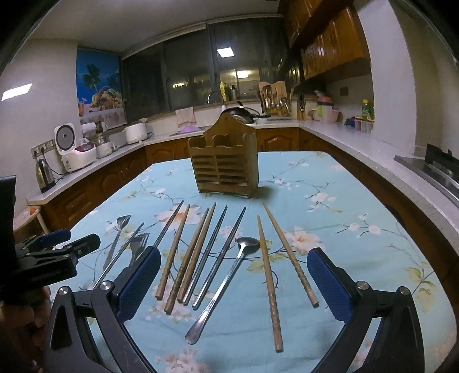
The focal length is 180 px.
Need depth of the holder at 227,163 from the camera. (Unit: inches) 14.7 inches
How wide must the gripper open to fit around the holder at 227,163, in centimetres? 15.9 centimetres
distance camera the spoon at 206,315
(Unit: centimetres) 16.0 centimetres
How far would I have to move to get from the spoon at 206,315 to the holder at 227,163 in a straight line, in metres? 0.293 metres
